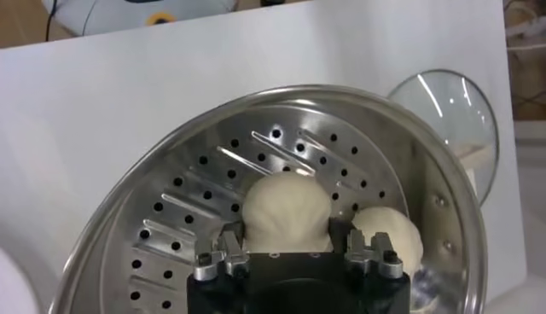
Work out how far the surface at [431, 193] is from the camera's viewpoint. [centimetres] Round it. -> 24
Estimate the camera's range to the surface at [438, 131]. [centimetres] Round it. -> 48
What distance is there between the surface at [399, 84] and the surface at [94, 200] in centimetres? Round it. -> 46
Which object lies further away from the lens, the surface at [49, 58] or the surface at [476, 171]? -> surface at [476, 171]
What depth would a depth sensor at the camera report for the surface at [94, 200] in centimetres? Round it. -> 33
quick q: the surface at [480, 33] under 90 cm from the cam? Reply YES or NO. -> YES
